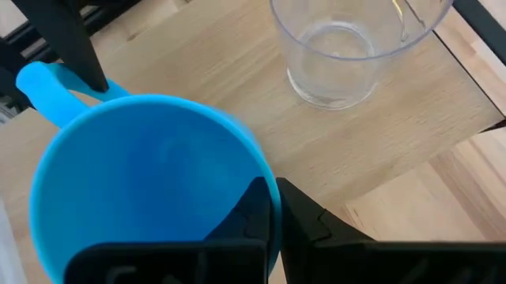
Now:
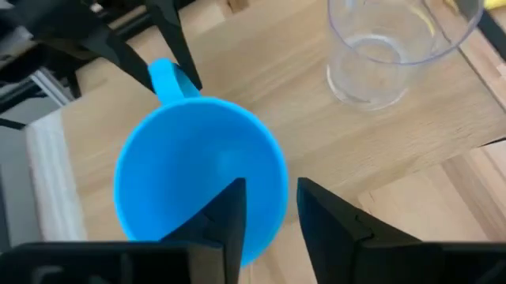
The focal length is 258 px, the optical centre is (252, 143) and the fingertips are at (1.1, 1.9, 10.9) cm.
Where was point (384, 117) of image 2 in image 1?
[358, 116]
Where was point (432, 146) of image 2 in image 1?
[412, 144]
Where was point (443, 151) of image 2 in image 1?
[424, 149]
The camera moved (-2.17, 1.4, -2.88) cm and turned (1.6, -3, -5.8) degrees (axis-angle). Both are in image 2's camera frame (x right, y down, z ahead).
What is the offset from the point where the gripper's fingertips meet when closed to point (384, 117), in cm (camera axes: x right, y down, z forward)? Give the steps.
In image 1: (358, 116)
Lens distortion: small
With the camera's turn undone = (358, 116) rotated by (-1.6, 3, 5.8) degrees = (376, 134)
Disparity in y = 134 - 117 = 17 px
Pixels from centre = 134 - 143 = -9 px
Depth = (focal length * move down - pixels from centre * move ahead) / disparity = (258 * 1.4 - (-9) * (-2.88)) / 17 = (361.2 - 25.92) / 17 = 335.28 / 17 = 19.7 cm
Right of the camera = (x - centre x) * depth / focal length = (384 - 252) * 19.7 / 258 = 10.1 cm
Down from the camera = (y - centre y) * depth / focal length = (117 - 143) * 19.7 / 258 = -2.0 cm
From the fingertips = (right, down, depth) - fingertips = (10.1, -2.0, 19.7) - (1.1, 1.9, 10.9) = (9.0, -3.9, 8.8) cm
Is that point where the fingertips would close? no
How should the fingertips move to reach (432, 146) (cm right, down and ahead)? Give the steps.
In image 1: (412, 144)
Lens distortion: small
With the camera's turn undone = (412, 144) rotated by (-1.6, 3, 5.8) degrees = (430, 169)
Disparity in y = 169 - 146 = 23 px
Pixels from centre = 169 - 143 = 26 px
Depth = (focal length * move down - pixels from centre * move ahead) / disparity = (258 * 1.4 - 26 * (-2.88)) / 23 = (361.2 - (-74.88)) / 23 = 436.08 / 23 = 19.0 cm
Right of the camera = (x - centre x) * depth / focal length = (432 - 252) * 19.0 / 258 = 13.3 cm
Down from the camera = (y - centre y) * depth / focal length = (146 - 143) * 19.0 / 258 = 0.2 cm
From the fingertips = (right, down, depth) - fingertips = (13.3, 0.2, 19.0) - (1.1, 1.9, 10.9) = (12.2, -1.7, 8.1) cm
Is that point where the fingertips would close? no
